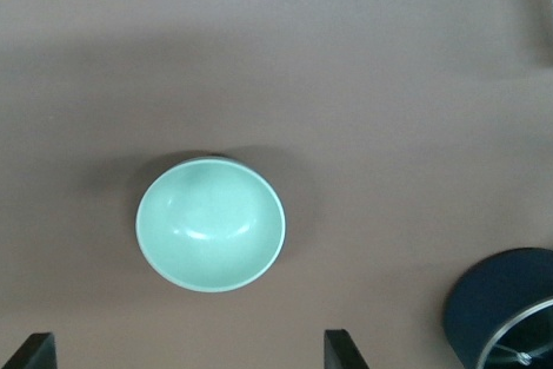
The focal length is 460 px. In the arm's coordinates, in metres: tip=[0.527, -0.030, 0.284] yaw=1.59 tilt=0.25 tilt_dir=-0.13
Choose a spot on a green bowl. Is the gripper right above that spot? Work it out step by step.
Green bowl: at (210, 222)
Where the gripper would land: (218, 125)
Gap right in the picture ≈ -0.010 m
Gap up in the picture ≈ -0.101 m
Picture right, in the arm's axes = (cos(yaw), sin(yaw)) = (cos(1.59), sin(1.59)) = (-0.019, 1.000)
Picture up, in the arm's axes = (-sin(yaw), cos(yaw)) = (-1.000, -0.019)
Move = gap right · picture right + gap up · picture up = -0.010 · (-0.019, 1.000) + (-0.101) · (-1.000, -0.019) = (0.101, -0.008) m
New position = tip + move = (0.527, -0.030) + (0.101, -0.008) = (0.628, -0.038) m
Length of the move = √(0.101² + (-0.008)²) = 0.101 m
Lined up (within 0.02 m)? 0.101 ≥ 0.02, so no
